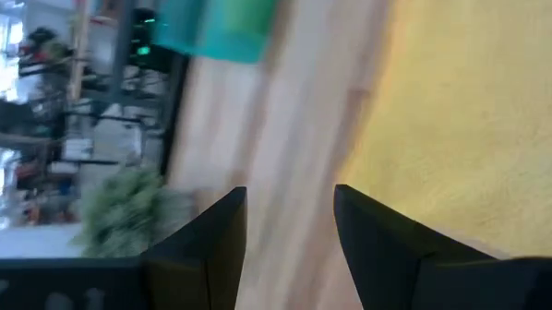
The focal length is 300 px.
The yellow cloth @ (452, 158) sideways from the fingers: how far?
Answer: 0.105 metres right
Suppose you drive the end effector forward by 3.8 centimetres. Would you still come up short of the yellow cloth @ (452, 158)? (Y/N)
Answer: Y
